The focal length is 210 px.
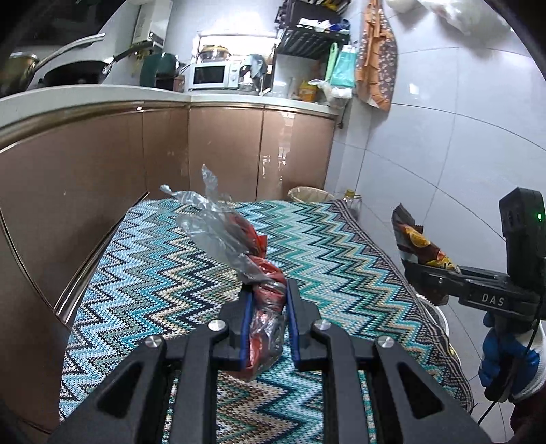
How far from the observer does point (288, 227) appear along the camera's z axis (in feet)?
1.56

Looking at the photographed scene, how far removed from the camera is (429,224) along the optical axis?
63.3 cm

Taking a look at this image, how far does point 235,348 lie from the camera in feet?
0.22

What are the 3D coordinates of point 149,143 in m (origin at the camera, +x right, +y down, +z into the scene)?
(-0.446, -0.319, 0.634)

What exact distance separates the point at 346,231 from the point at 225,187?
3.334 ft

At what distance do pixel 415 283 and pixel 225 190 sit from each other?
130.2 centimetres

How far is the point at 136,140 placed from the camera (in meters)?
0.53

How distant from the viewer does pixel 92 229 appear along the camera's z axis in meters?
0.37

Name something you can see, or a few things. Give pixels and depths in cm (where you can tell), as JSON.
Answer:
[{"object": "snack bag", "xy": [420, 243], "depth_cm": 15.4}, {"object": "tiled wall", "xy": [444, 143]}, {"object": "zigzag-patterned tablecloth", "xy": [164, 266], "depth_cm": 32.3}]

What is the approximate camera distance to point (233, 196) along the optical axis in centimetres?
138.0

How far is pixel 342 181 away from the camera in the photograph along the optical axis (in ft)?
3.92

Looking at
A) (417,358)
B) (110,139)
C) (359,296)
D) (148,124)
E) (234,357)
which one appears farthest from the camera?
(148,124)

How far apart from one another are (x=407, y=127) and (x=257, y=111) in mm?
829

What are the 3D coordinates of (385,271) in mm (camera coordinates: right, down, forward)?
(231, 84, 371)

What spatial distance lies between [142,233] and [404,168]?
995 mm

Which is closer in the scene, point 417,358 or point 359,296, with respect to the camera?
point 417,358

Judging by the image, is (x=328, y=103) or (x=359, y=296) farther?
(x=328, y=103)

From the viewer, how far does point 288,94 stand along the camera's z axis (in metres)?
1.48
